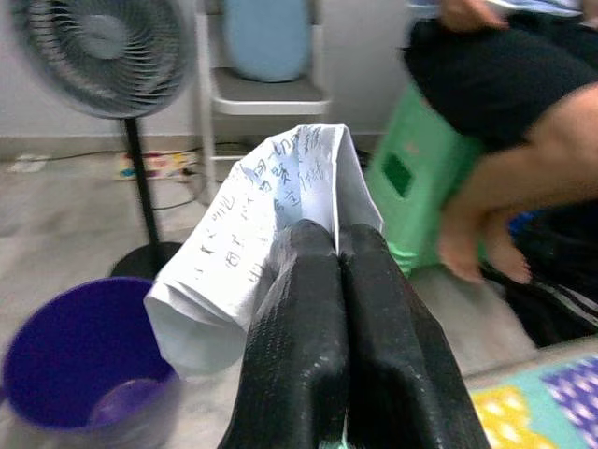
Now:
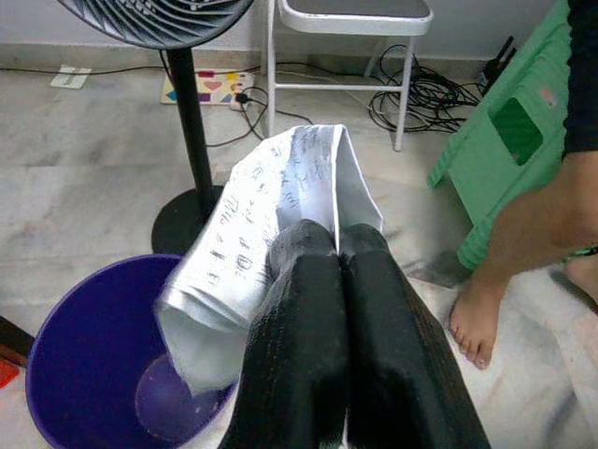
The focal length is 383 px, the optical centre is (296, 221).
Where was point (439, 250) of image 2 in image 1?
hidden
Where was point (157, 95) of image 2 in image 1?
[110, 174]
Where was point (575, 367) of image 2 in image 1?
[476, 360]
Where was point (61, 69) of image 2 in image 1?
[20, 157]
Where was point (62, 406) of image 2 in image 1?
[29, 406]
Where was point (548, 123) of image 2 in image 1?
[416, 166]
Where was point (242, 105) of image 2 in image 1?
[187, 177]
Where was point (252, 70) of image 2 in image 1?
[195, 150]
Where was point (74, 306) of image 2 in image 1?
[42, 323]
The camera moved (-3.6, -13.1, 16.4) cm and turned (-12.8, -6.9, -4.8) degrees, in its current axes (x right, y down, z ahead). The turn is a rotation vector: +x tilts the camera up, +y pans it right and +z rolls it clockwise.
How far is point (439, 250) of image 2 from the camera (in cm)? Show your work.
Same point in image 1: hidden, so can't triangulate
Estimated depth ≈ 96.2 cm
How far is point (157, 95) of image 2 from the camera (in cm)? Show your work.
Same point in image 1: (110, 174)
Lens distortion: small
Corrected for the turn = (110, 174) rotated by (12.8, 6.9, 4.8) degrees = (164, 74)
Shift in y = 74 - 95 = -21 px
Pixels from centre = 74 - 221 = -147 px
Depth = (focal length × move down - pixels from centre × move ahead) / shift = (383 × (-13.1) - (-147) × 16.4) / (-21) = (-5017.3 - (-2410.8)) / (-21) = -2606.5 / (-21) = 124.1 cm
